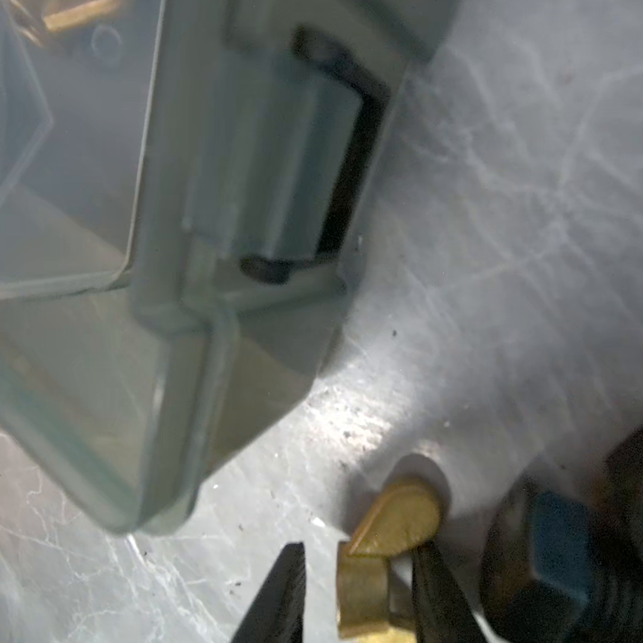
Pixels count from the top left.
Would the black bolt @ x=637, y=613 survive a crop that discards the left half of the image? yes
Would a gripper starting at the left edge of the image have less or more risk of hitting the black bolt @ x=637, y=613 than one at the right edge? less
